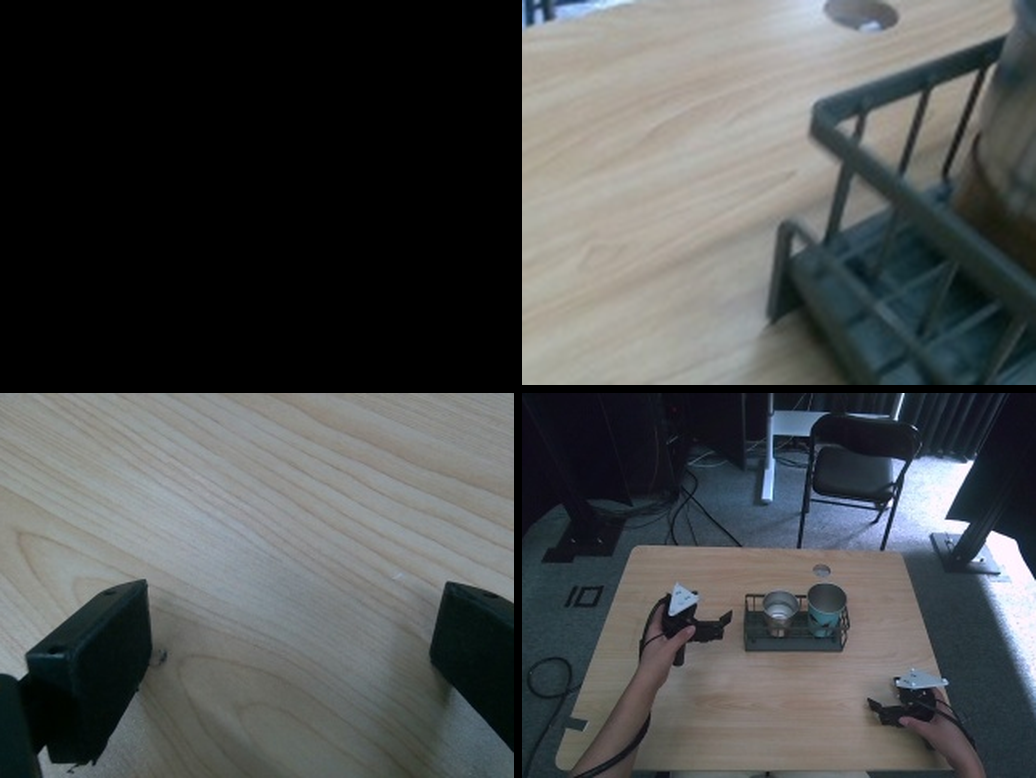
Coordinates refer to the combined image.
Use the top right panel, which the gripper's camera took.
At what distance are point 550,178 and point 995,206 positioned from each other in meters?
0.195

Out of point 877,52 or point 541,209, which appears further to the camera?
point 877,52

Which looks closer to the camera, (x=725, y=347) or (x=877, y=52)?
(x=725, y=347)

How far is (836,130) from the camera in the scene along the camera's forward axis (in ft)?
0.584

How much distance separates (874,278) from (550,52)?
0.816ft

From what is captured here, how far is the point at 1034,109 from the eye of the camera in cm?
17.7

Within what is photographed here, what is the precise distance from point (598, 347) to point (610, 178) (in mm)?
91

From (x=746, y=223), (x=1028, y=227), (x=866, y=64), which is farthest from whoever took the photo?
(x=866, y=64)

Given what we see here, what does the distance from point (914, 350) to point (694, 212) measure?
0.432 ft

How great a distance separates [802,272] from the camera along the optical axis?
0.224 meters

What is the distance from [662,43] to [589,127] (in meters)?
0.091

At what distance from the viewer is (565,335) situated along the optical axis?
238mm

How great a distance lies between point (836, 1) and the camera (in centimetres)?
45.6

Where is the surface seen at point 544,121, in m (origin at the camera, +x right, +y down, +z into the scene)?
(-0.122, -0.037, 0.326)

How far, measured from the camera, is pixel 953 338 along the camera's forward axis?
0.223 m

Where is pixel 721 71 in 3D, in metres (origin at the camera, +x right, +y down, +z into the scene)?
(-0.034, -0.071, 0.379)

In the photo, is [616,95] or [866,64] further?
[866,64]

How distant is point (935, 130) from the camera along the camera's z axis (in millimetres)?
356

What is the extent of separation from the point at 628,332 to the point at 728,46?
0.695 feet

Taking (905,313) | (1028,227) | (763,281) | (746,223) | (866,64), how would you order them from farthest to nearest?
(866,64)
(746,223)
(763,281)
(905,313)
(1028,227)

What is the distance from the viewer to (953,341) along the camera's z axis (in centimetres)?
22.3

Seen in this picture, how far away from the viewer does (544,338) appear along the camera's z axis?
0.775 feet

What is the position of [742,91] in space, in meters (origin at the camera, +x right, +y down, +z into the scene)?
(-0.021, -0.056, 0.364)
